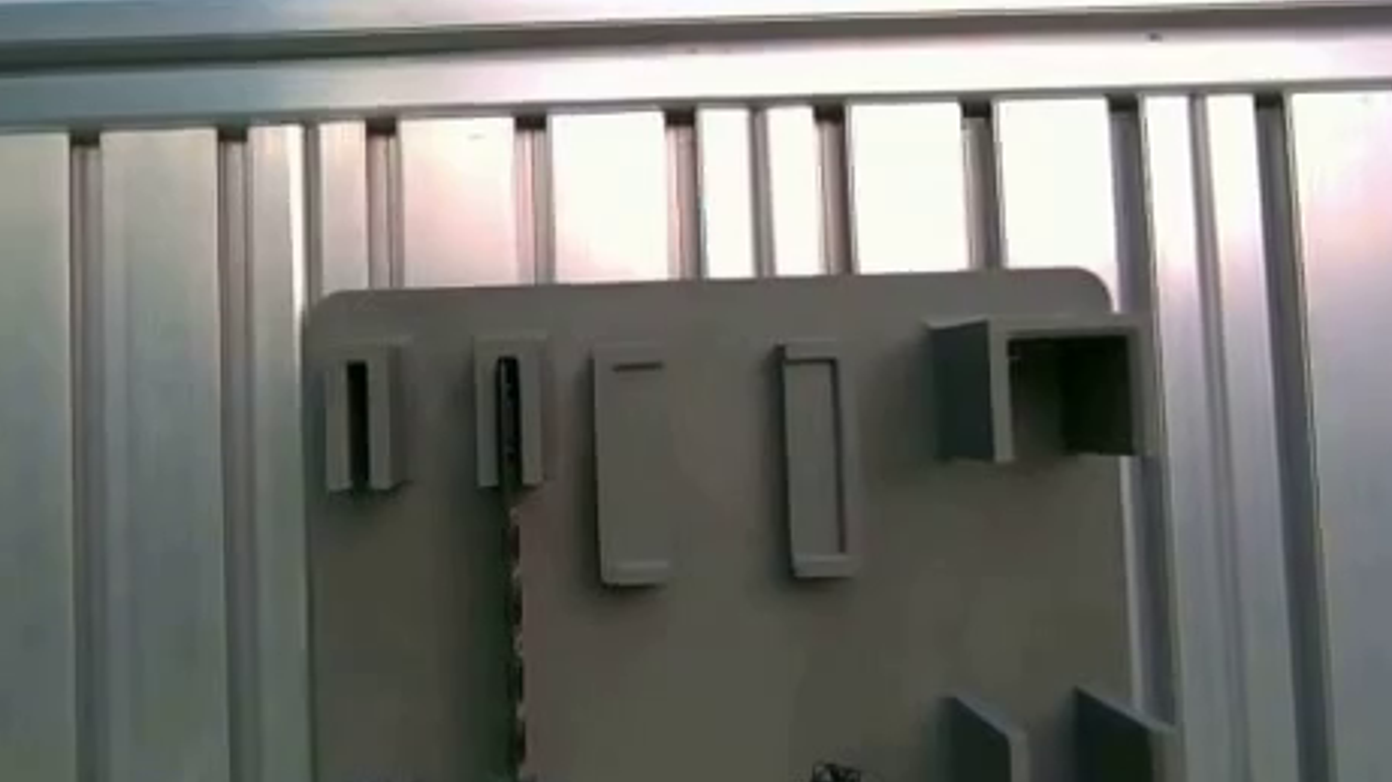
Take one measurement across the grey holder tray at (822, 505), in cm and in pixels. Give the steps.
Physical size ≈ 20.6 cm
Edges: (317, 669), (1126, 642)
Size in pixels = √((1126 − 317)² + (669 − 642)²) = 809 px
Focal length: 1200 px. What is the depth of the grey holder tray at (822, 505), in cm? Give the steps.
Depth = focal length × physical size / size in pixels = 1200 × 20.6 / 809 = 30.6 cm
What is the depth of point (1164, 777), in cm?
26.6
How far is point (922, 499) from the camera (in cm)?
30.6
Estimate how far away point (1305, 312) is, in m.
0.316
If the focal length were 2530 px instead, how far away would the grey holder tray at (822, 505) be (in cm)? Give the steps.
Depth = focal length × physical size / size in pixels = 2530 × 20.6 / 809 = 64.4 cm
